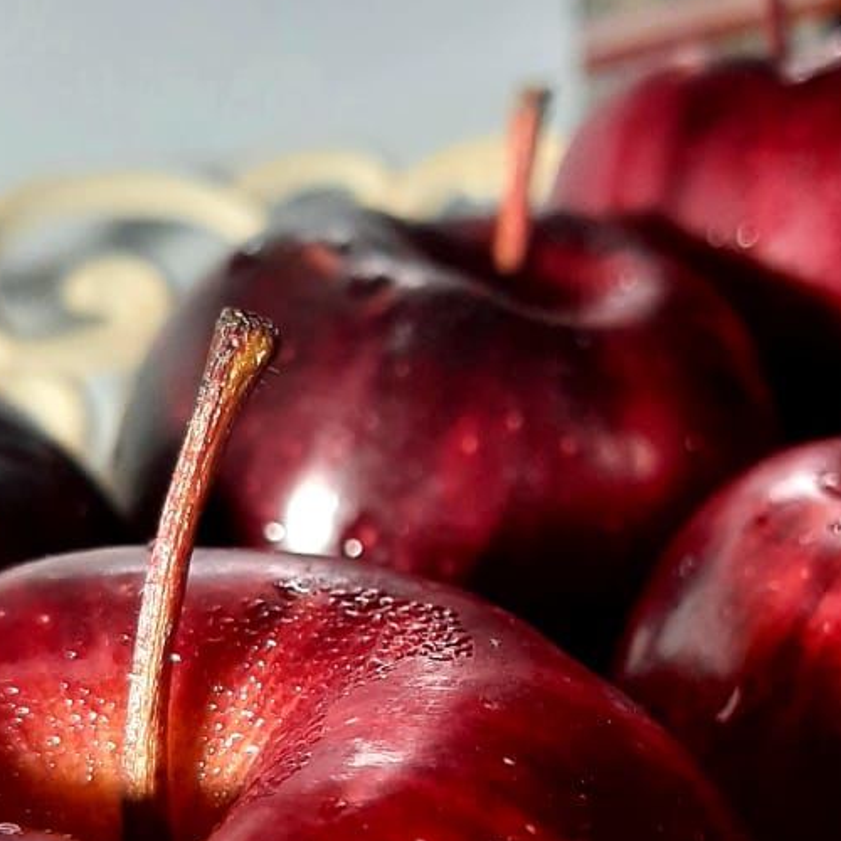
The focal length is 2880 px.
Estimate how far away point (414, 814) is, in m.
0.236
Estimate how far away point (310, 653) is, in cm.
25.8
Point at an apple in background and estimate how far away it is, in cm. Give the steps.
Location: (473, 406)
Opposite edges: (137, 386), (771, 417)
Apparent size = √((771 - 137)² + (417 - 386)²) = 635 px
Physical size ≈ 7.3 cm
Distance from the camera = focal length · physical size / apparent size = 2880 · 7.3 / 635 = 33.1 cm
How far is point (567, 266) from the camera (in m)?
0.367
